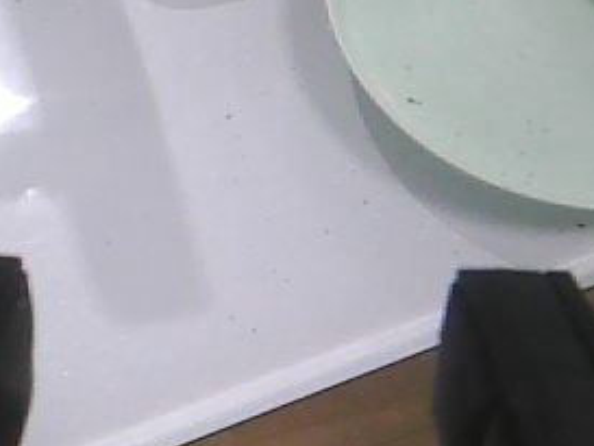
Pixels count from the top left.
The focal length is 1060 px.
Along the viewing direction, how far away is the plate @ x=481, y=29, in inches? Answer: 15.6in.
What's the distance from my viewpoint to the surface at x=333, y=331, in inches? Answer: 14.0in.
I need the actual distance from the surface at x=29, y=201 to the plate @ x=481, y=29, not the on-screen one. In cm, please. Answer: 17.7cm.
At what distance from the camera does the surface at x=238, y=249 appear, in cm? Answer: 36.6cm.
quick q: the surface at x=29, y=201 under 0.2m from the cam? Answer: No.
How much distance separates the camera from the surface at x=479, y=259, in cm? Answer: 36.4cm.
